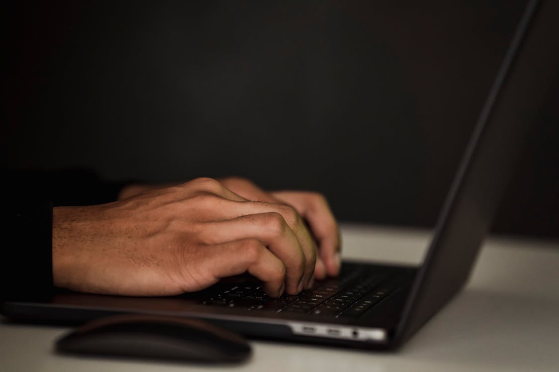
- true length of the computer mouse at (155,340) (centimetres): 10.4
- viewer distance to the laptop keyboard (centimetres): 65.4
